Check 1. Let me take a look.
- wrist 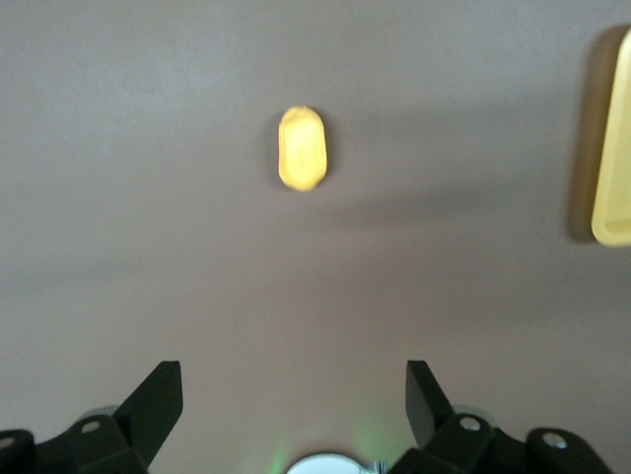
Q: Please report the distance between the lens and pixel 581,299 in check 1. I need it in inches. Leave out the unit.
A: 20.7
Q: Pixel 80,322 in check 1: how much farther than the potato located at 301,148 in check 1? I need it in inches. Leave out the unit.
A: 4.6
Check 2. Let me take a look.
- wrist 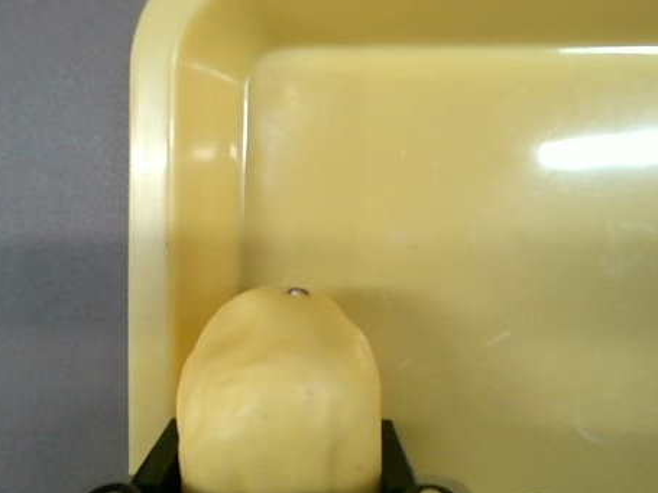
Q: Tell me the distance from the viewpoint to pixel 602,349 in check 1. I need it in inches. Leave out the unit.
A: 21.8
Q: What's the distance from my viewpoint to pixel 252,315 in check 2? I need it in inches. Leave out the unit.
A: 5.4
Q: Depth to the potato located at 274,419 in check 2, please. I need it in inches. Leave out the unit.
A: 4.7
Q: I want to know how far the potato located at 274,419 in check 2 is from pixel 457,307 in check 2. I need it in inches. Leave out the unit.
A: 3.1
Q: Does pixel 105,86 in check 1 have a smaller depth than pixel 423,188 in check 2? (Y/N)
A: N
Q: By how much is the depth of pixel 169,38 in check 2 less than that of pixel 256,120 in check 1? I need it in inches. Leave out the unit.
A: 11.0
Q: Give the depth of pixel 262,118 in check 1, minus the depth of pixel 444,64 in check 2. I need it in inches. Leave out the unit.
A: 10.6
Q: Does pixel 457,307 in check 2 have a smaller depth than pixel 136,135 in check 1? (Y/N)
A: Y
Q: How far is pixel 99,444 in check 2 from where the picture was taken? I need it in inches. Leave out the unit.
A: 7.8
